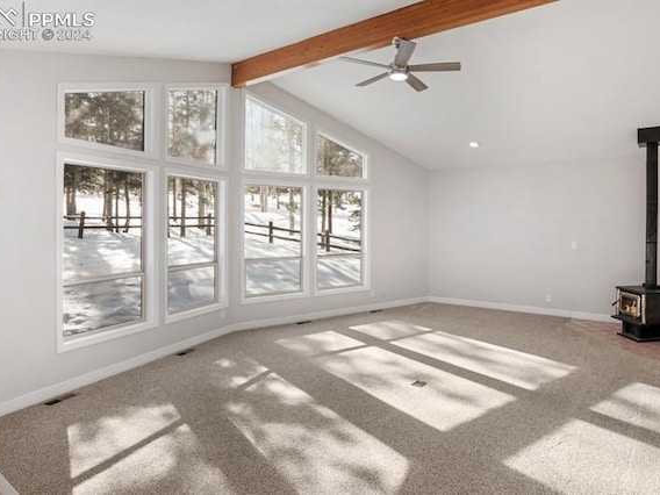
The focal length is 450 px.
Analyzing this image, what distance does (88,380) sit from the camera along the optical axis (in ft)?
13.5

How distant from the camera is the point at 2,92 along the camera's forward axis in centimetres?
337

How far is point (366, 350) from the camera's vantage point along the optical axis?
536 cm

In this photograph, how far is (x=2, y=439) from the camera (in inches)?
120

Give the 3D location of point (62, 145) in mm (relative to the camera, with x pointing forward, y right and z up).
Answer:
(3833, -2311, 876)

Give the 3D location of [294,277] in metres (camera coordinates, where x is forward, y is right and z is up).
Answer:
(6.99, -0.55, -0.46)

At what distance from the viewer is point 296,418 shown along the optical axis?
3452 millimetres

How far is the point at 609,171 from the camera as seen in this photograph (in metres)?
6.86

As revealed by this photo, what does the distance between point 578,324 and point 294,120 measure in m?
5.21

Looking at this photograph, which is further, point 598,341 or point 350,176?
point 350,176

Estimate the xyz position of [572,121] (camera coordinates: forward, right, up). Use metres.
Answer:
(5.88, 3.13, 1.63)

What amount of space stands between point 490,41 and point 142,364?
4.88 metres

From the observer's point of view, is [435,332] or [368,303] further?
[368,303]

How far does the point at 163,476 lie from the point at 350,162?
583 centimetres

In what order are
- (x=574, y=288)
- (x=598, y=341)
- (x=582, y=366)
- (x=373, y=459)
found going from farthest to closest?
1. (x=574, y=288)
2. (x=598, y=341)
3. (x=582, y=366)
4. (x=373, y=459)

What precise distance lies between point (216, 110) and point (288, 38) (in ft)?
5.16

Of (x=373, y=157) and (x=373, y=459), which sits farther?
(x=373, y=157)

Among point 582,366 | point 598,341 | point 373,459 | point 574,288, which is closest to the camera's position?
point 373,459

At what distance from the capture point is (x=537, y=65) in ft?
15.8

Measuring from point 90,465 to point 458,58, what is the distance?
4977 mm

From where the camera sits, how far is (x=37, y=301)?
3672mm

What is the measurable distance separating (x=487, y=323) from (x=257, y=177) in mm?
4022

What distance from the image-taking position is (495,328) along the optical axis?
6489 millimetres
